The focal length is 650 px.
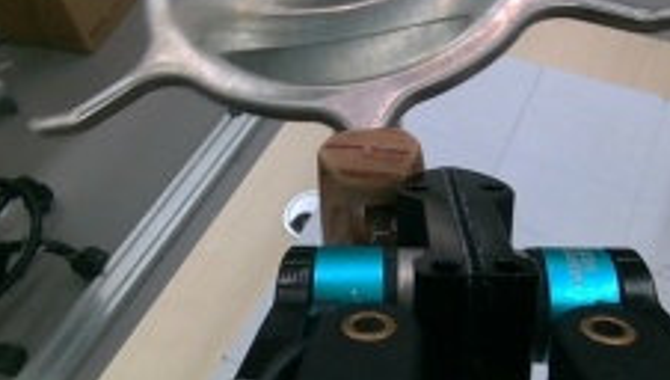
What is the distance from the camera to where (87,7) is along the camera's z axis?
167.3cm

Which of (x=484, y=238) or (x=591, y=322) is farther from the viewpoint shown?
(x=484, y=238)

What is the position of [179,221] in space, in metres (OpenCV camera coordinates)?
(-0.321, 0.065, 1.371)

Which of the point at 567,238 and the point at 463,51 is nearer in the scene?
the point at 463,51

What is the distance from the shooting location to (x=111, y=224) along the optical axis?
1.397 m

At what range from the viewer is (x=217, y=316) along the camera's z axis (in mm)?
537

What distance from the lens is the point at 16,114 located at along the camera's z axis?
163.4 cm

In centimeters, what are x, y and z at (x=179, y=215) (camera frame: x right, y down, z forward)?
(-32.3, 5.3, 138.0)

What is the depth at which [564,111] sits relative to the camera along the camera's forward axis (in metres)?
0.603

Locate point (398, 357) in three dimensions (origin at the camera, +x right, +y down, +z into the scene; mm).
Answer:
(7, 17, 66)

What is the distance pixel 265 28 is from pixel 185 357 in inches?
17.17

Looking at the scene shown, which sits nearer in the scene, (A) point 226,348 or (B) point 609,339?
(B) point 609,339

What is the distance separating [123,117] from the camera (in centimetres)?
158.1

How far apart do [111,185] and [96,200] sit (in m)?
0.046

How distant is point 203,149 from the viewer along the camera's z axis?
4.828 feet

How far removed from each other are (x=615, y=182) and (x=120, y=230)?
108.9cm

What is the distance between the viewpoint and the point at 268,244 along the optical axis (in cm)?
56.8

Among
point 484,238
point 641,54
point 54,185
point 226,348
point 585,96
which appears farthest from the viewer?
point 54,185

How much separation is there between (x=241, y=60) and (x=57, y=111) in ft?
5.398

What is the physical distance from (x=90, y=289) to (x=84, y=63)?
0.685 meters

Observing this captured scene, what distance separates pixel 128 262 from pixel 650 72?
3.428ft

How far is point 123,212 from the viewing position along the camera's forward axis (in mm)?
1410

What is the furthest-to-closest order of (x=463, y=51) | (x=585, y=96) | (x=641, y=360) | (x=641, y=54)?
(x=641, y=54), (x=585, y=96), (x=463, y=51), (x=641, y=360)
